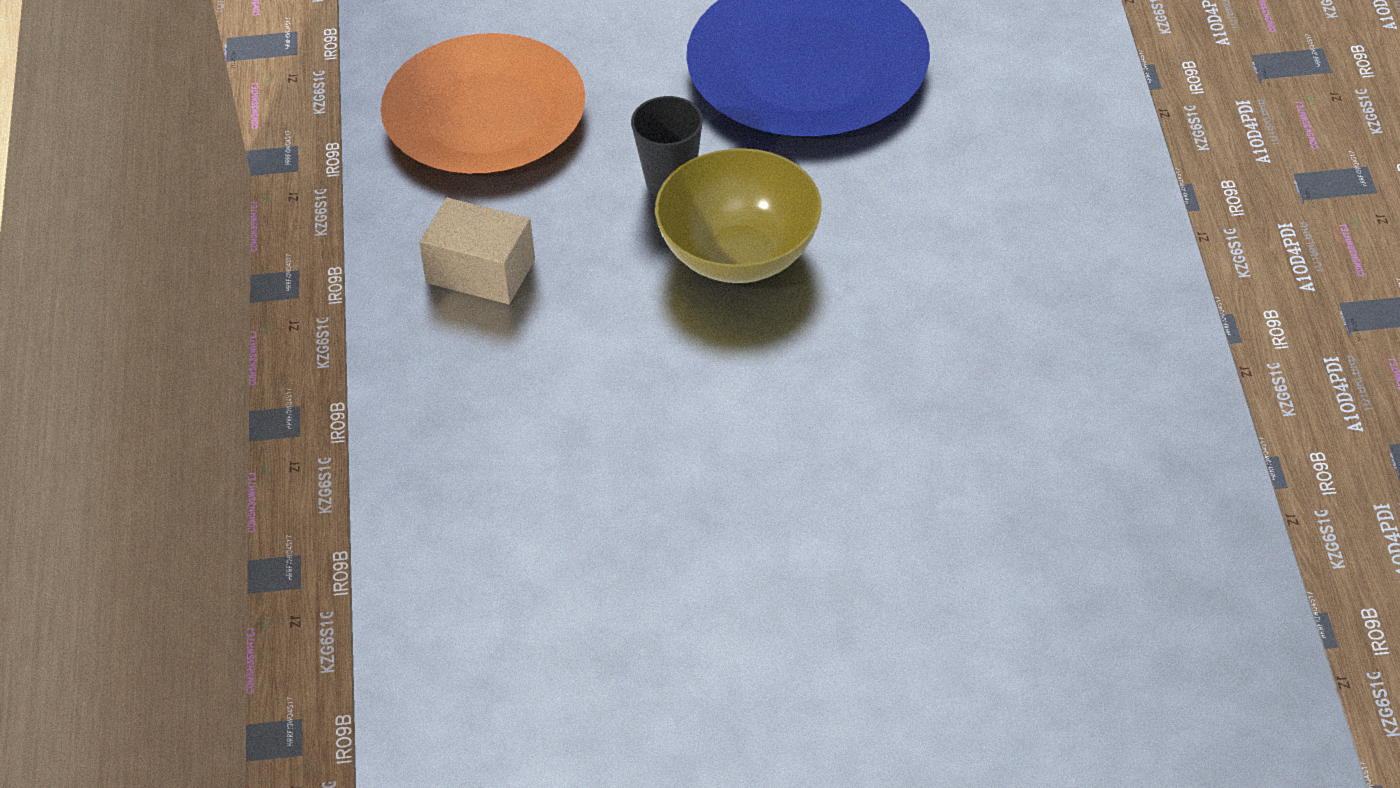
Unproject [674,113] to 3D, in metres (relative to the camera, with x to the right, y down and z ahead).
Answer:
(-0.026, -0.285, 2.762)

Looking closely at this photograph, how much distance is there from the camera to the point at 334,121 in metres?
3.923

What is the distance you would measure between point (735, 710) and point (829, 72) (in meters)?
0.817

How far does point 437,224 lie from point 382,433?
0.230 m

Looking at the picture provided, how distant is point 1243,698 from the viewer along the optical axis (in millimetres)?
2351

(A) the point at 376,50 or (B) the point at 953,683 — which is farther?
(A) the point at 376,50

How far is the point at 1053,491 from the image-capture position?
8.230ft

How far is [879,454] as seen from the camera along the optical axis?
254.5 cm

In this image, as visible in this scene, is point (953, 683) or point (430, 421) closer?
point (953, 683)

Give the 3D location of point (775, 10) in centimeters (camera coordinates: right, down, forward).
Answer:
(8.2, -41.6, 294.9)

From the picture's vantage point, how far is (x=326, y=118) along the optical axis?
3927 millimetres

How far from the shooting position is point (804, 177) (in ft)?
8.872

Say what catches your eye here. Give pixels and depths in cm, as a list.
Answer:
- cup [666, 137]: 278.2 cm
- bowl [738, 214]: 274.8 cm

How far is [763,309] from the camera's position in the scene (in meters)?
2.671

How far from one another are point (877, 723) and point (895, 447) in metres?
0.311

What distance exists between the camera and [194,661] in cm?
288.7

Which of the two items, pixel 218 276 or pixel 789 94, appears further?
pixel 218 276

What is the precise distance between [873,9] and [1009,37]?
0.150m
